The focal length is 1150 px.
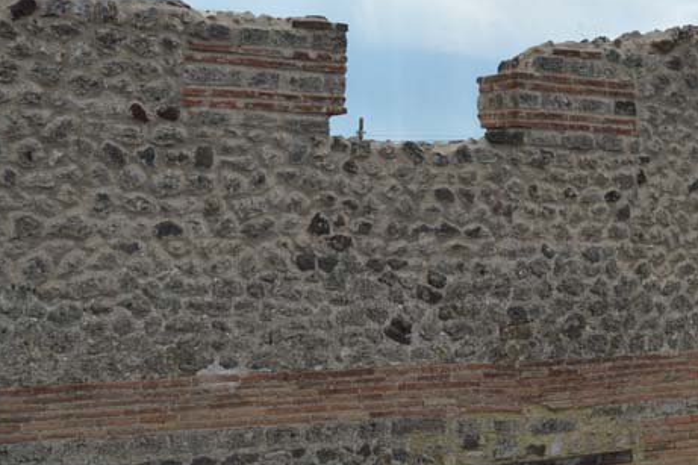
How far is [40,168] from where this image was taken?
4.81 metres

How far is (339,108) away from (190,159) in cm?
69

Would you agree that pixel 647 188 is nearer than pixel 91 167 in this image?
No

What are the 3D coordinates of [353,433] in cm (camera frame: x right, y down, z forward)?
(3, 91, 525)

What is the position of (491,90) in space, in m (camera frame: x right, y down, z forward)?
(0.71, -0.71, 5.68)

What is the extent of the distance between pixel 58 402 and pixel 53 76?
1299 mm

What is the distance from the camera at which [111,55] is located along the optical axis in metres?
4.88

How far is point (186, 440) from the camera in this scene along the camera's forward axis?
499cm

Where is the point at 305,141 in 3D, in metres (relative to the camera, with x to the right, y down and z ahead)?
(-0.19, -0.40, 5.14)

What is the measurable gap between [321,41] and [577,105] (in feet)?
4.61

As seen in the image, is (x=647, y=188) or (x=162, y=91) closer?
(x=162, y=91)

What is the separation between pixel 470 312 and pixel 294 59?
1448mm

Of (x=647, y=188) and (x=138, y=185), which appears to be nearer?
(x=138, y=185)

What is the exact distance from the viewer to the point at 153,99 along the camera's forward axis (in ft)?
16.2

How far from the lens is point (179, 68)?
496 centimetres

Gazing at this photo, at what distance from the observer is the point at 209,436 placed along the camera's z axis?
5.03 meters

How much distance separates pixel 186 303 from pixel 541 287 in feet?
5.73

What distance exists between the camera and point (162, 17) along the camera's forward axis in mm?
4925

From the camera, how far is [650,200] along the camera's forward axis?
5901 millimetres

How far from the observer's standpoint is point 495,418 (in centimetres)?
555

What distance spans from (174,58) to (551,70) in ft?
6.05
